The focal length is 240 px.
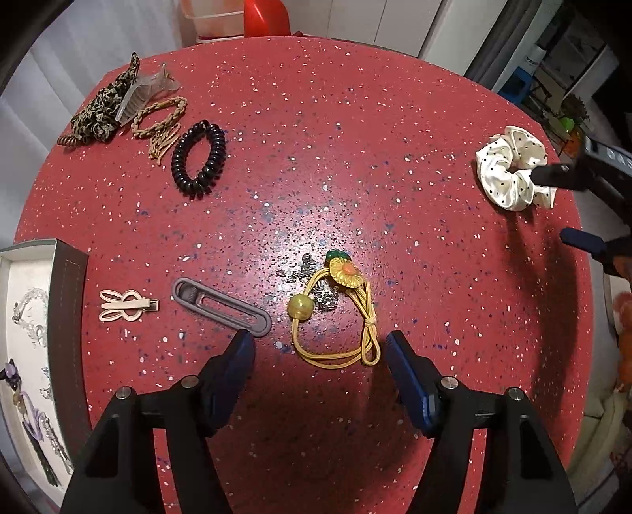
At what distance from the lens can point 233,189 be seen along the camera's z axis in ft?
0.467

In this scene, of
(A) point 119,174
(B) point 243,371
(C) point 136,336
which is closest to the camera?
(B) point 243,371

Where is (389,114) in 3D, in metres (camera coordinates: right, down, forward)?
(0.061, -0.134, 0.173)

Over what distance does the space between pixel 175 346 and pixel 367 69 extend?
0.988 ft

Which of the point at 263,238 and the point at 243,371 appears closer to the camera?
the point at 243,371

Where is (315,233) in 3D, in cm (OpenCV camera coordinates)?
(-0.2, -2.1, 14.0)

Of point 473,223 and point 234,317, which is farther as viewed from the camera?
point 473,223

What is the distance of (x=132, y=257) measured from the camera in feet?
0.414

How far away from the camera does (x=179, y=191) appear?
5.48 inches

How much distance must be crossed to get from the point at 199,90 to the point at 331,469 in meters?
0.320

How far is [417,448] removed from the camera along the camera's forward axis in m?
0.113

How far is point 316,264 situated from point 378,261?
1.41 inches

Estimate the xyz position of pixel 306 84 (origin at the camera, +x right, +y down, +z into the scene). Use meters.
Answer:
(-0.011, -0.169, 0.176)

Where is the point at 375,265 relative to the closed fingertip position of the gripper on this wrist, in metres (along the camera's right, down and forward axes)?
(0.033, -0.037, 0.008)

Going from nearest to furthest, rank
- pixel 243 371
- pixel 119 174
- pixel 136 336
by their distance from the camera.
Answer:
1. pixel 243 371
2. pixel 136 336
3. pixel 119 174

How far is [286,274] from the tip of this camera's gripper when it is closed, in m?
0.037

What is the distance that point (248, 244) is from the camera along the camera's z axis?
0.135m

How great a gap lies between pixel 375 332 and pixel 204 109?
0.714 ft

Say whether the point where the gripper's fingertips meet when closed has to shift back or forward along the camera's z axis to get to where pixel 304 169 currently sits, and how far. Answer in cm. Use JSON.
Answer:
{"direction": "forward", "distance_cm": 1.9}

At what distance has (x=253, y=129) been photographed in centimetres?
15.6

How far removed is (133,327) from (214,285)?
0.064 meters

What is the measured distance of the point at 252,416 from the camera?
11.2 centimetres

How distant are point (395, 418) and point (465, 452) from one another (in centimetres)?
8.9

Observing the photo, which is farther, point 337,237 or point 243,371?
point 337,237

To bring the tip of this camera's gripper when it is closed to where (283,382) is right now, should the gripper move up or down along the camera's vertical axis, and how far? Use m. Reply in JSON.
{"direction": "down", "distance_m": 0.025}

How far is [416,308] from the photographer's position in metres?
0.134

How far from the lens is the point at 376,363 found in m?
0.125
